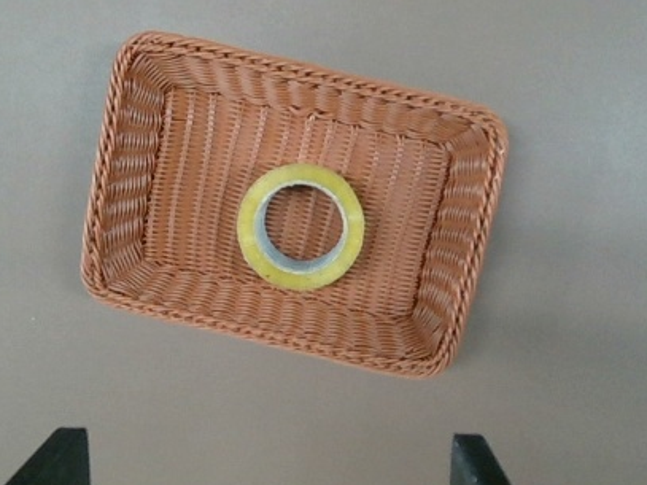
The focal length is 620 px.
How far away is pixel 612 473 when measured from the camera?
0.621 metres

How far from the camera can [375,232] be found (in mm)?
594

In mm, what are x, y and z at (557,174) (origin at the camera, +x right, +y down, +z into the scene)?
(220, -65, 583)

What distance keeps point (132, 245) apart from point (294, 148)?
0.182 m

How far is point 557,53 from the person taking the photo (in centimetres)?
56.7

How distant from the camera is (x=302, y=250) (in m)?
0.599

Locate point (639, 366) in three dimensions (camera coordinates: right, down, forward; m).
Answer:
(0.309, 0.121, 0.606)

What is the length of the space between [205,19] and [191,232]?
0.663 ft

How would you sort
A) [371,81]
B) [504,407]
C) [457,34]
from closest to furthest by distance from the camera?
[371,81] → [457,34] → [504,407]

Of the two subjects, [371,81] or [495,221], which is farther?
[495,221]

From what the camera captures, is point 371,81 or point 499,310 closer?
point 371,81

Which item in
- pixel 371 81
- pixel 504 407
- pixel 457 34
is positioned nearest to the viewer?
pixel 371 81

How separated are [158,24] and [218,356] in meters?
0.326

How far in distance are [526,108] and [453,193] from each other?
0.343 ft

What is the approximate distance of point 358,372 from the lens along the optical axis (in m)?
0.615

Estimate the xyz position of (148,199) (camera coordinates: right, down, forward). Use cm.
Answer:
(-17.0, -4.2, 59.4)

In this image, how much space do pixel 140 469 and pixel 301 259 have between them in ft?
0.909

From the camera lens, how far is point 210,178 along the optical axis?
0.591 meters

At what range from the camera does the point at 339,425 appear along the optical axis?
622 millimetres

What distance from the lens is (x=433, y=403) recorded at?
0.616m

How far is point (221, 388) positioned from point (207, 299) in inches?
4.06

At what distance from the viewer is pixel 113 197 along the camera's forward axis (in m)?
0.553
